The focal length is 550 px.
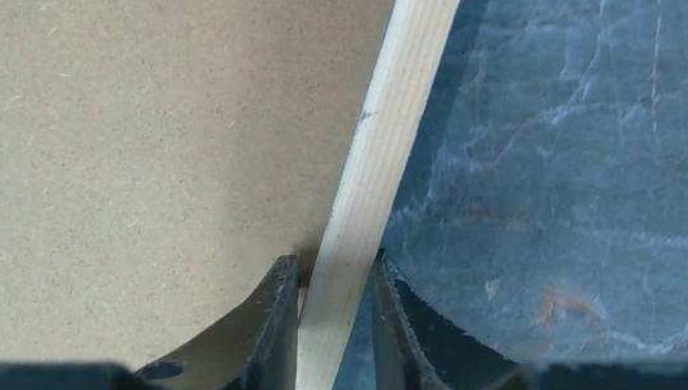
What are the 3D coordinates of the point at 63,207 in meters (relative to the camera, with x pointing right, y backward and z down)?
(-0.082, -0.159, 0.004)

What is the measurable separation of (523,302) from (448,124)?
5.7cm

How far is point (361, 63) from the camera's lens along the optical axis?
0.479 feet

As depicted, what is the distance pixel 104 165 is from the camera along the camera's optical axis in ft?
0.51

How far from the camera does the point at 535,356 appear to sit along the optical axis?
16.2 centimetres

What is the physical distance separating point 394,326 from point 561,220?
7.8cm

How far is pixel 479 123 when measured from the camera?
0.15 m

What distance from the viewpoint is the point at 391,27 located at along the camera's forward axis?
134 mm

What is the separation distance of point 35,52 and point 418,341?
133 mm

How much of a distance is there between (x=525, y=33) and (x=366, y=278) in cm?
7.8

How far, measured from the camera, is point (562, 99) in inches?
5.85

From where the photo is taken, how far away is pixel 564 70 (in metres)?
0.15

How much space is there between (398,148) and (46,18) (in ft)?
0.34

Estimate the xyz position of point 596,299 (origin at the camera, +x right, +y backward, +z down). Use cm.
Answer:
(7.3, -15.7, 3.0)

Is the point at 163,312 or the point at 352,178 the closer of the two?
the point at 352,178

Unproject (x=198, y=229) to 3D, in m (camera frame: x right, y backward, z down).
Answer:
(-0.042, -0.157, 0.010)

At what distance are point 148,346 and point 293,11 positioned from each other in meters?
0.11

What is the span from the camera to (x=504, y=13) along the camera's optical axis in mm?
146

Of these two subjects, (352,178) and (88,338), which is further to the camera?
(88,338)

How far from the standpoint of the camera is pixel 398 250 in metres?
0.16
